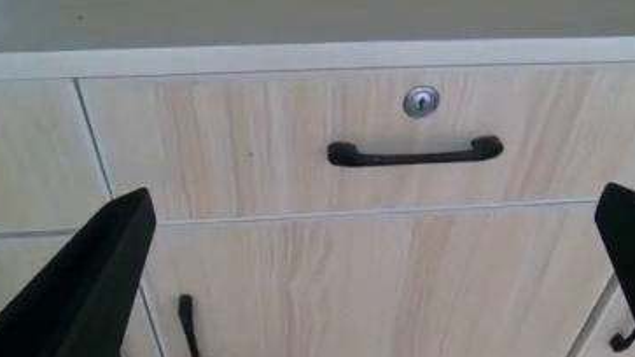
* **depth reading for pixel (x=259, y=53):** 37.6 centimetres
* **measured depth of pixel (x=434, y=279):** 54.8 centimetres
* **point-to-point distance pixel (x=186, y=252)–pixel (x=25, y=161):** 14.1 centimetres
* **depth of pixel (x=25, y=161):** 40.8 centimetres
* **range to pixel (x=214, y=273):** 50.6 centimetres
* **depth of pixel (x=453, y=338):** 62.6 centimetres
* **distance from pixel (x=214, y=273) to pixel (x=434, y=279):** 20.9 centimetres
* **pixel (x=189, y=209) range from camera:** 45.0 centimetres
